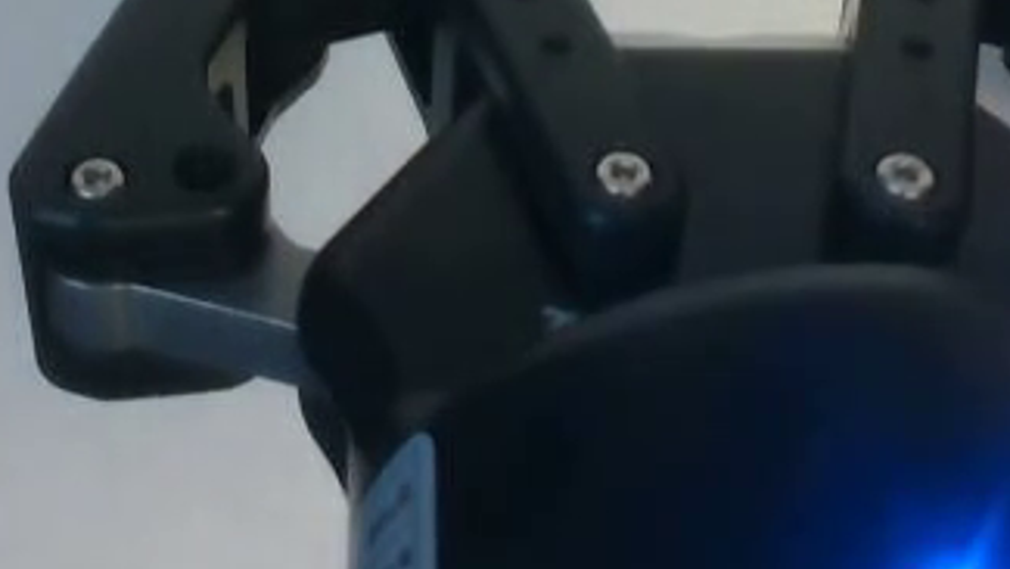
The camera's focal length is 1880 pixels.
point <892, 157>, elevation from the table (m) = 0.23
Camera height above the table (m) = 0.34
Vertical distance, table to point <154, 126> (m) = 0.22
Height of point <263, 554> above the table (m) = 0.00
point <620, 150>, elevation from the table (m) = 0.23
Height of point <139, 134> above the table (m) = 0.22
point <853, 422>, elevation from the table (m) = 0.26
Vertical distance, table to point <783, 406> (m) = 0.26
